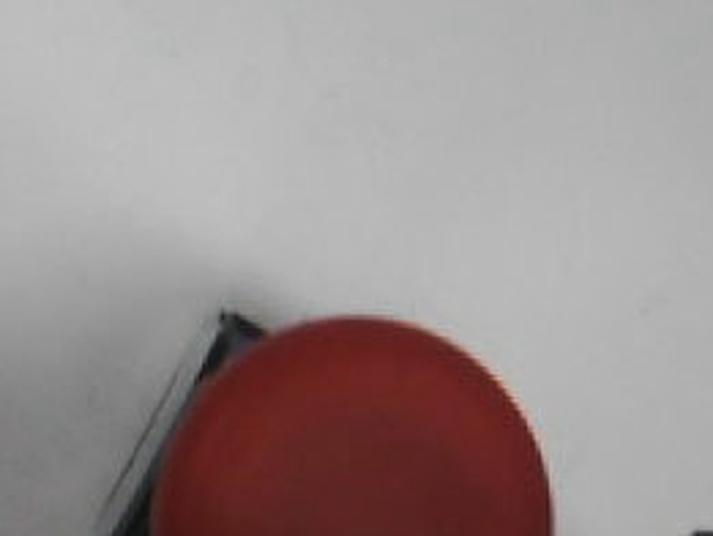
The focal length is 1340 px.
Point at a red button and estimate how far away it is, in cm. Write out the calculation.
Position in the image: (351, 496)
Edges: (154, 527), (550, 527)
Span in the image = 550 - 154 = 396 px
True span ≈ 3.8 cm
Distance from the camera = focal length × true span / span in the image = 1340 × 3.8 / 396 = 12.9 cm
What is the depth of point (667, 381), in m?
0.214
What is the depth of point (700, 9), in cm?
21.6
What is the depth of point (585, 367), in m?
0.211
